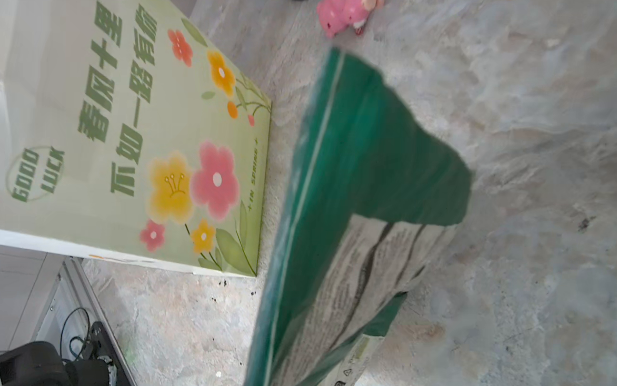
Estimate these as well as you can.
Along the camera's viewing axis, the spot at (606, 252) is 0.241 m out.
The distance between the lens and the spot at (67, 69) is 0.191 m.
The camera's distance to the spot at (143, 294) comes out to 0.462 m.
The estimated depth of the spot at (265, 182) from the camera is 0.394 m.
